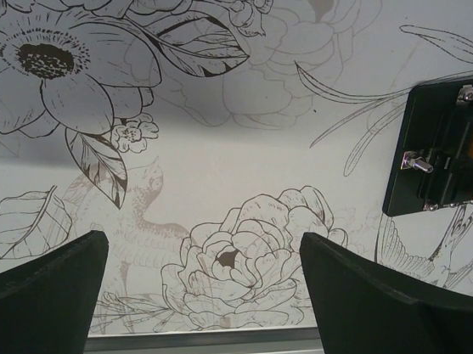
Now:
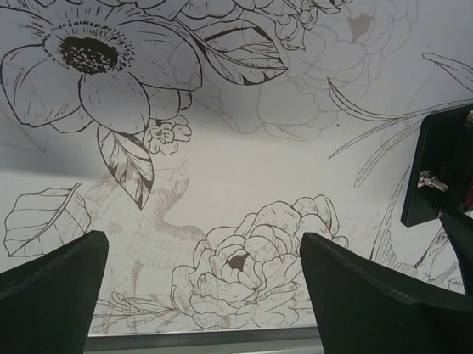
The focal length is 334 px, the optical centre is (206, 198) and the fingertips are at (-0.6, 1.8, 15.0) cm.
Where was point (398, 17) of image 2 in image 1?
out of view
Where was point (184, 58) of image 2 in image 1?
[139, 55]
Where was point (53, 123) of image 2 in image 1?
[21, 129]
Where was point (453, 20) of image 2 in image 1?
out of view
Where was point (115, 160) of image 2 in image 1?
[87, 161]
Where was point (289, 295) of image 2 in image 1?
[290, 292]
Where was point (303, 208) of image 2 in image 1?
[290, 200]
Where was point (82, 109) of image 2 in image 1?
[48, 114]
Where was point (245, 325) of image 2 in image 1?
[247, 324]
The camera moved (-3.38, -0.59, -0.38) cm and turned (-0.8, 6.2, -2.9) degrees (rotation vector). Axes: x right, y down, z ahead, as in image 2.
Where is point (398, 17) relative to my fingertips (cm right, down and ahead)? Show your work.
Same point in image 1: out of view, so can't triangulate
Estimated depth ~ 16.5 cm
Right of the camera ~ 9.6 cm
Down from the camera ~ -9.1 cm
From the fingertips = (right, down, depth) - fingertips = (9.6, -9.1, 16.5) - (-0.6, 1.8, 15.0) = (10.2, -10.9, 1.5) cm
Between the fingers? no
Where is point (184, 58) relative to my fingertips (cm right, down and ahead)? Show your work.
Same point in image 1: (139, 55)
Lens distortion: small
With the camera's turn undone = (139, 55) rotated by (0.8, -6.2, 2.9) degrees = (108, 41)
Shift in x = 108 - 184 = -76 px
Pixels from centre = 108 - 206 = -98 px
Depth = (focal length * move right - pixels from centre * move ahead) / shift = (334 * (-3.38) - (-98) * (-0.38)) / (-76) = (-1128.92 - 37.24) / (-76) = -1166.16 / (-76) = 15.3 cm
Right of the camera = (x - centre x) * depth / focal length = (184 - 206) * 15.3 / 334 = -1.0 cm
Down from the camera = (y - centre y) * depth / focal length = (58 - 198) * 15.3 / 334 = -6.4 cm
From the fingertips = (right, down, depth) - fingertips = (-1.0, -6.4, 15.3) - (-0.6, 1.8, 15.0) = (-0.4, -8.2, 0.3) cm
Between the fingers? no
